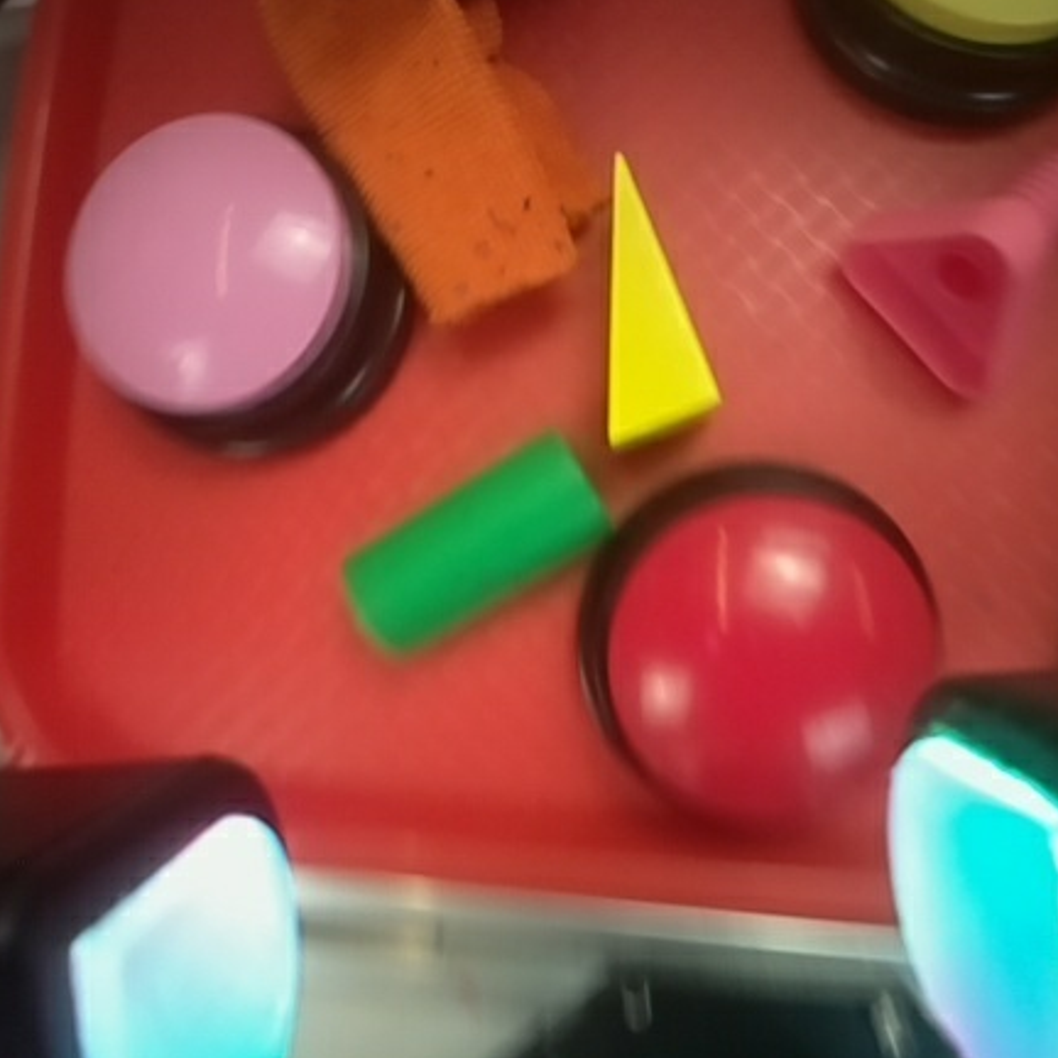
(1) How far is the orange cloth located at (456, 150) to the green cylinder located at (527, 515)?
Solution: 8.4 centimetres
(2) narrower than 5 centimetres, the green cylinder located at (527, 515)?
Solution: yes
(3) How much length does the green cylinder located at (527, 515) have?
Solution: 6.1 centimetres
